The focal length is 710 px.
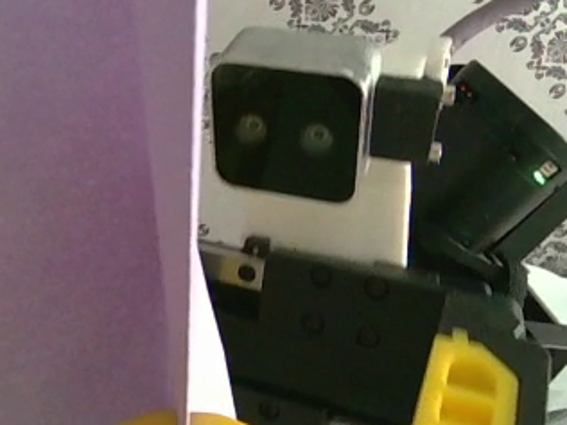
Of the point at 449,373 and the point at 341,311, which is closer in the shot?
the point at 449,373

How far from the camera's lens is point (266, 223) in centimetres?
21.5

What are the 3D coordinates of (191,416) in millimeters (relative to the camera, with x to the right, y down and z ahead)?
(-11, 25, 87)

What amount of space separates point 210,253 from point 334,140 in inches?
2.19

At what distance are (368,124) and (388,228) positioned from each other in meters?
0.034

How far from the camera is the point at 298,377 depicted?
21.2 cm

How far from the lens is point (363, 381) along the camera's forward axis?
20.7cm

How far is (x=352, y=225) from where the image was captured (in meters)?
0.208

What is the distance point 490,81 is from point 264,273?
4.34 inches

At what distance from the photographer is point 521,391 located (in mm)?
168

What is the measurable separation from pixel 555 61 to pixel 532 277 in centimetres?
37.7

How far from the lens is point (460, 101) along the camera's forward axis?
10.31 inches

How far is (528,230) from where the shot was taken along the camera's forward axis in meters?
0.276

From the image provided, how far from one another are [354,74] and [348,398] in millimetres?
93

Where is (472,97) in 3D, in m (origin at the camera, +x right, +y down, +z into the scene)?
(0.065, -0.040, 0.259)

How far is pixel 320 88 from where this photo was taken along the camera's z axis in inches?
7.12

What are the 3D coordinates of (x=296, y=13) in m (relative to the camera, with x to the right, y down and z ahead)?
(0.012, -0.185, 0.661)

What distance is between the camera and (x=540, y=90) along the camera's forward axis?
2.260 ft

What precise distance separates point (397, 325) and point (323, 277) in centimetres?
2.4

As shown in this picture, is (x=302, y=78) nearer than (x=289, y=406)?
Yes
